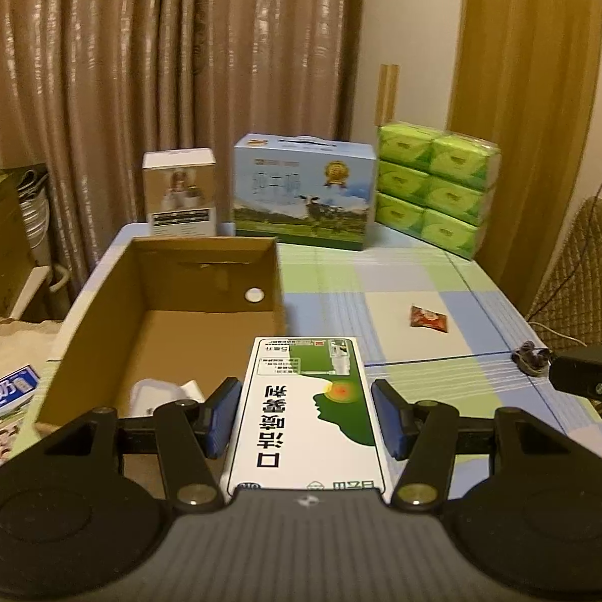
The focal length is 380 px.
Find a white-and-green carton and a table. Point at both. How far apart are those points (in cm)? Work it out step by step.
White-and-green carton: at (304, 408), depth ~ 11.6 cm
Table: at (418, 287), depth ~ 68.7 cm
Gap in the image plane ~ 21.5 cm
Depth gap = 68.7 - 11.6 = 57.1 cm
Straight-line distance = sqrt(gap in the image plane**2 + depth gap**2) = sqrt(21.5**2 + 57.1**2) = 61.0 cm
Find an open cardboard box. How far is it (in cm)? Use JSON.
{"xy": [196, 302], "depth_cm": 56.3}
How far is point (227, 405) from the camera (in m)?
0.111
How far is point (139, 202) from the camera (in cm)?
157.1
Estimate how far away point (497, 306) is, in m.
0.651
